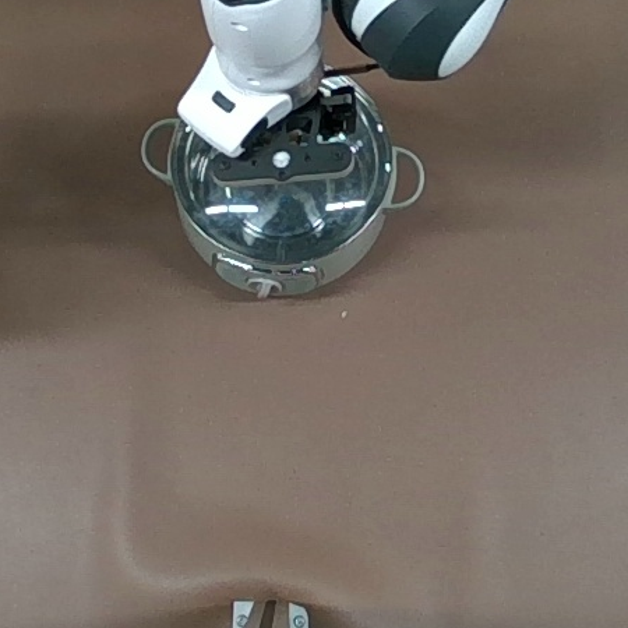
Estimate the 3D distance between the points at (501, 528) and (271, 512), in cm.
24.7
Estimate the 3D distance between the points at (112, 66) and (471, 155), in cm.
46.8
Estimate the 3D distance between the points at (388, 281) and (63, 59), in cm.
50.3
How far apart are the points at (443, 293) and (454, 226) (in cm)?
8.6
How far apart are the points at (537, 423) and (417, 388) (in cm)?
13.5
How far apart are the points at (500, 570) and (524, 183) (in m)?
0.438
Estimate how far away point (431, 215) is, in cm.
110.4
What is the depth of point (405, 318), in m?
1.063
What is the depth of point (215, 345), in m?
1.061
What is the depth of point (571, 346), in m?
1.047
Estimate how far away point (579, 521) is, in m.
0.983
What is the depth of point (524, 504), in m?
0.990
